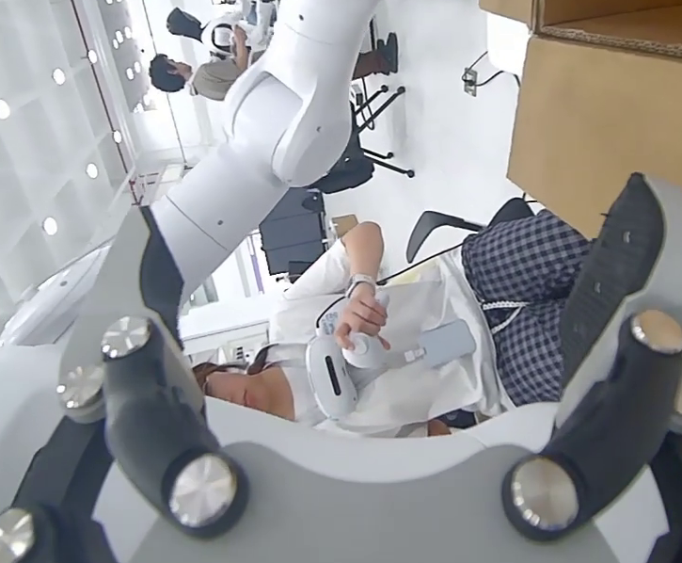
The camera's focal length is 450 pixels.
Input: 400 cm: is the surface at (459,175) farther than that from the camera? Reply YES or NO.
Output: NO
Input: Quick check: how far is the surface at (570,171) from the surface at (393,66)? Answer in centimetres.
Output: 268.8 cm
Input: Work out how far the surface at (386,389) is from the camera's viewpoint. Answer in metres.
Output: 1.025 m
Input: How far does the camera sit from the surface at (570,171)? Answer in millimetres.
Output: 280 mm
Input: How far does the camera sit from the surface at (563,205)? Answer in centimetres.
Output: 29.6 cm
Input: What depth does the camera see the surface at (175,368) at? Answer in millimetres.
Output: 88 mm
